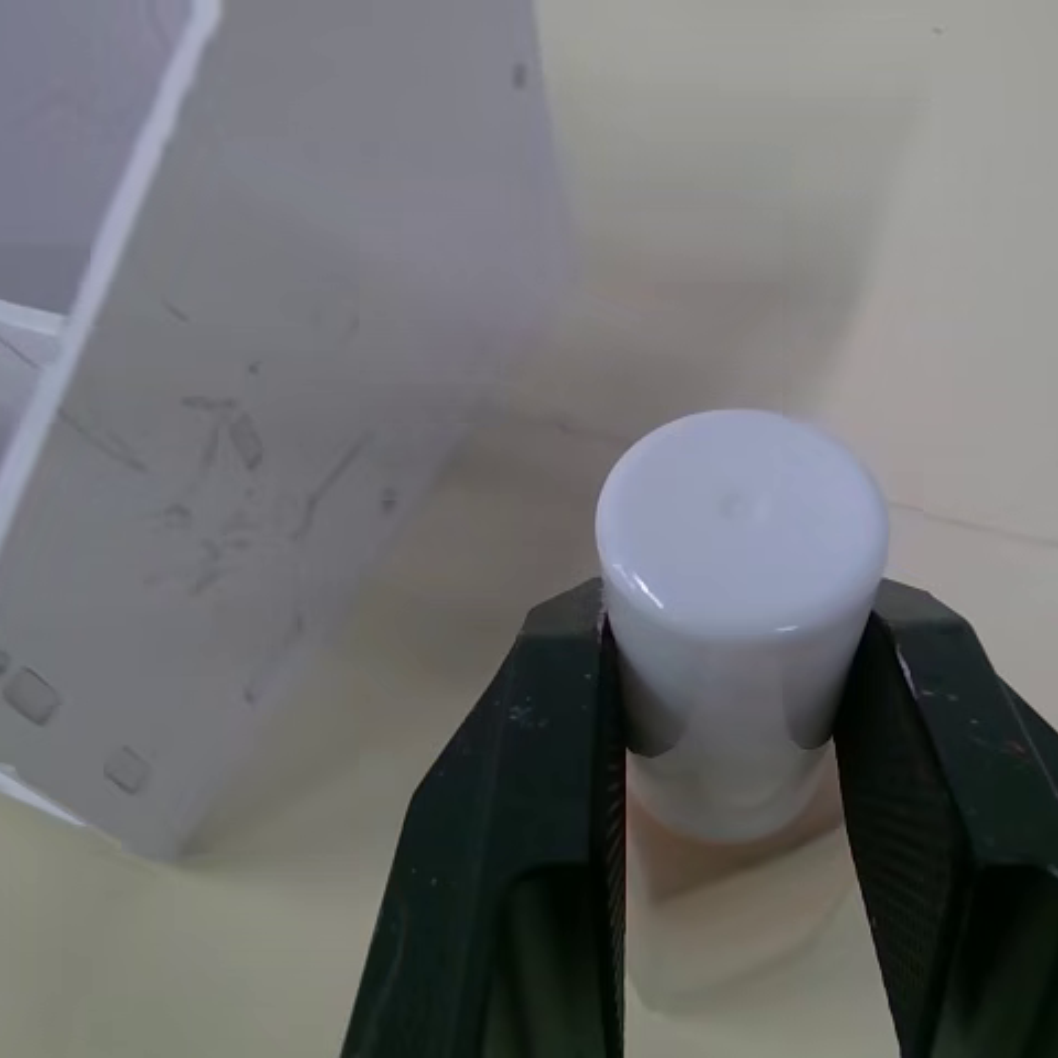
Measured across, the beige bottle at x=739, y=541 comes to 2.2 cm.
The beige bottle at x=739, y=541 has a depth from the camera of 7.5 cm.
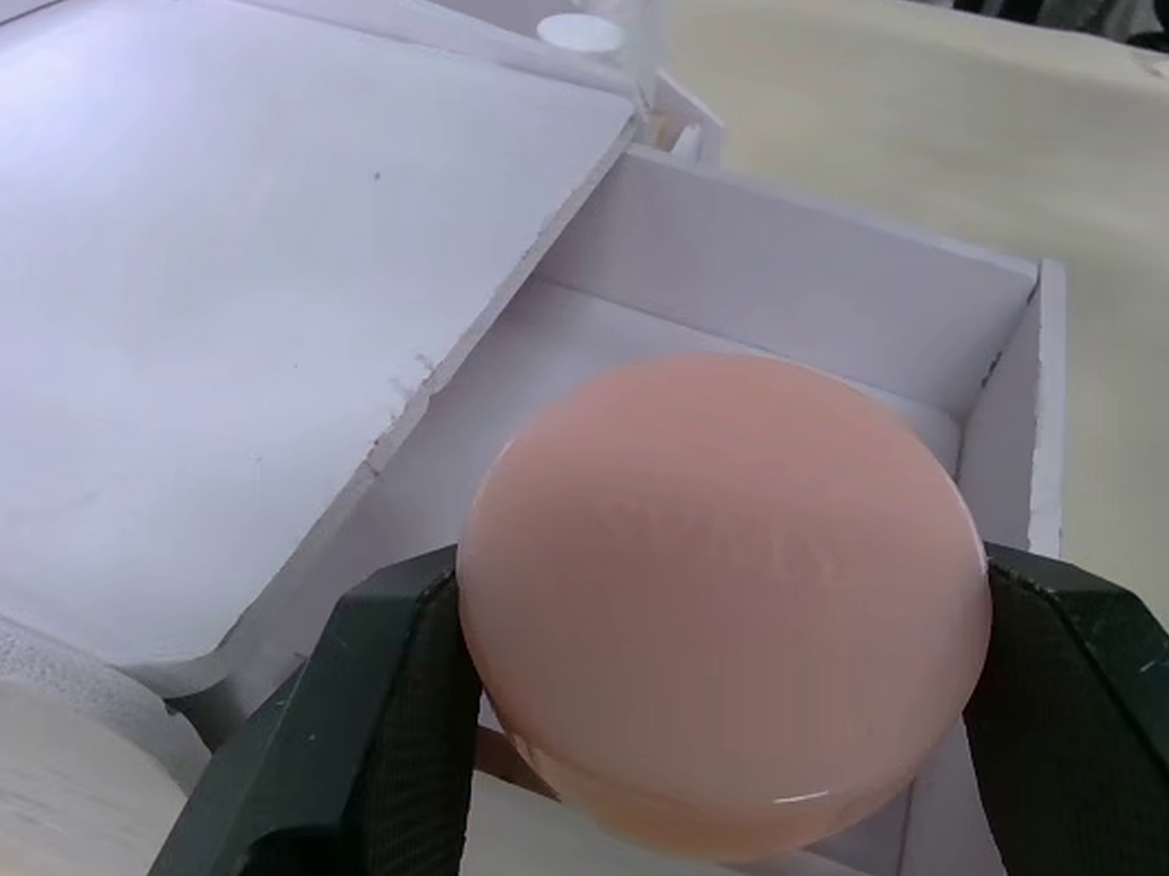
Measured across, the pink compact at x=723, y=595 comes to 5.5 cm.
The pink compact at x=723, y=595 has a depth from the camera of 8.6 cm.
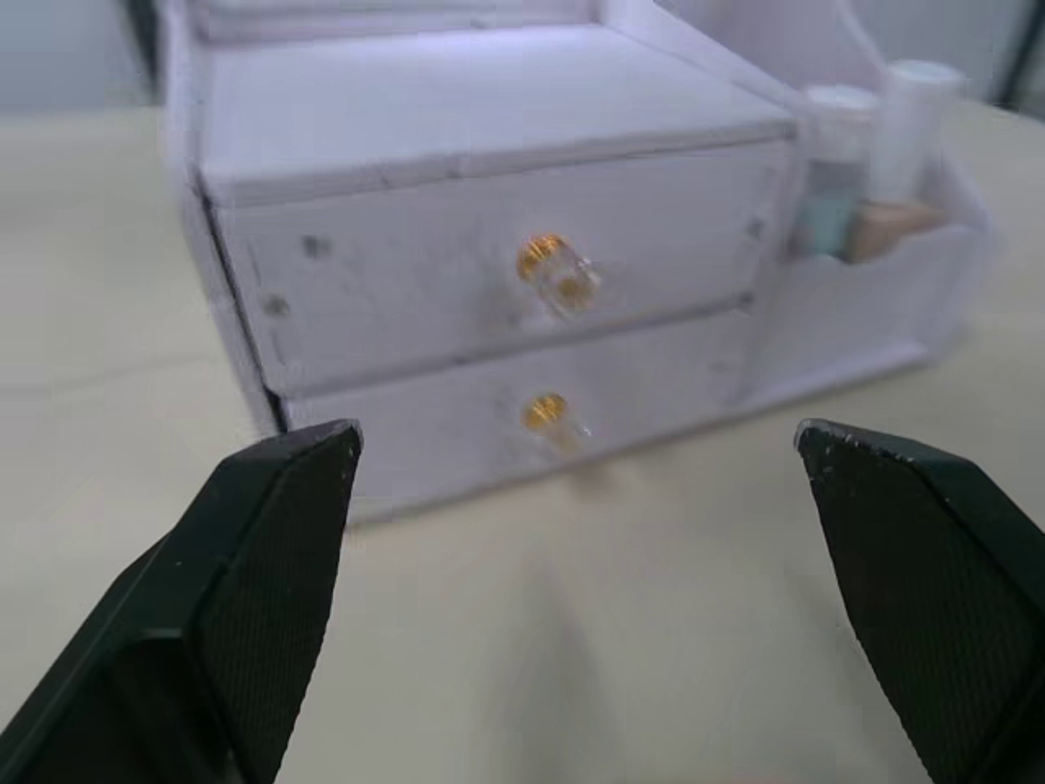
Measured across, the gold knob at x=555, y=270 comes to 1.5 cm.
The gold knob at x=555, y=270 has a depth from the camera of 17.2 cm.
